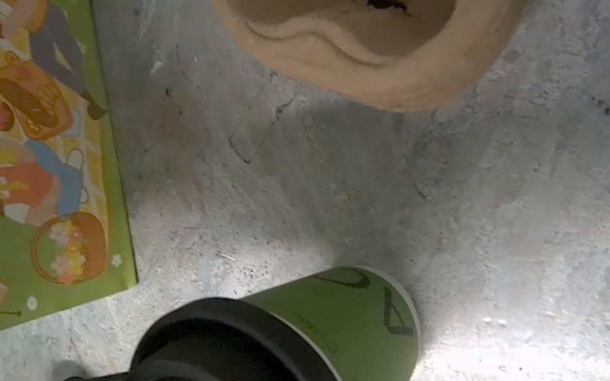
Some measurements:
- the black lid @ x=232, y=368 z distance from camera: 4.6 inches
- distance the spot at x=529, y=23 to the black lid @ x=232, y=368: 6.6 inches
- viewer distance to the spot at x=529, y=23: 7.1 inches
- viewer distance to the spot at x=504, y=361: 7.6 inches
